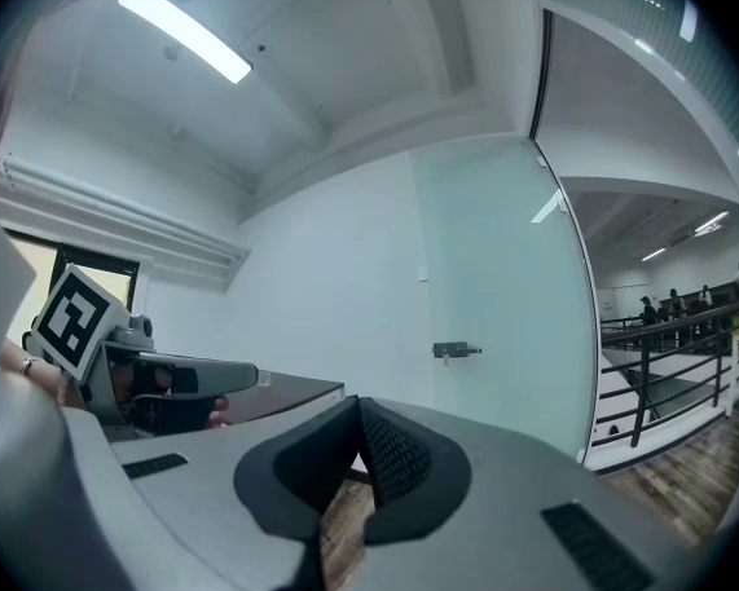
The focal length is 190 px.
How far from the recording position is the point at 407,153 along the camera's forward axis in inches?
58.41

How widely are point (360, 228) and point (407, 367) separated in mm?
1110

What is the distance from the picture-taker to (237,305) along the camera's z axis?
6.763 ft

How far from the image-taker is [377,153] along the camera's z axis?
1749 millimetres

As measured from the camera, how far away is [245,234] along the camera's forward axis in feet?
7.384

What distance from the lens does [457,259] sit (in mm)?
1170

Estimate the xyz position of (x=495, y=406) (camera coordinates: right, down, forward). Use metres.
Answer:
(0.707, 0.612, 0.913)

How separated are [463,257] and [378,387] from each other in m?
1.018

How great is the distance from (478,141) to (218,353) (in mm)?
3490

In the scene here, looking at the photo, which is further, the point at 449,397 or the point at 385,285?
the point at 385,285

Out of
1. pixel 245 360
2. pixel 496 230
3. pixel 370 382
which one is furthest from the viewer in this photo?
pixel 245 360

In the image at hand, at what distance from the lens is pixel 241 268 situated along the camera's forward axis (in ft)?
7.041

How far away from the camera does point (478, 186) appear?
46.69 inches

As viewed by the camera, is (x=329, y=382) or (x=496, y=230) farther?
(x=329, y=382)

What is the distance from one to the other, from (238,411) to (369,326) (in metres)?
0.953

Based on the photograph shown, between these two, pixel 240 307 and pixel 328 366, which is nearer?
pixel 328 366

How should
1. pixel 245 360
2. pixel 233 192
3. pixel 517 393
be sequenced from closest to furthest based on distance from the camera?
pixel 517 393 → pixel 245 360 → pixel 233 192

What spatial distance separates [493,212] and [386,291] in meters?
0.896

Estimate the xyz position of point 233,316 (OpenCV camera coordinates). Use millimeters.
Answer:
(-1644, 249, 2067)

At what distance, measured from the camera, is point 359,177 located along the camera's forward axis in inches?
64.48

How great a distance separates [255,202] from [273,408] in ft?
9.140

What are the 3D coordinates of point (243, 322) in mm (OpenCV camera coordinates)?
(-1417, 307, 1964)

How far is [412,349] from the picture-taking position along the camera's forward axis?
1.243 metres
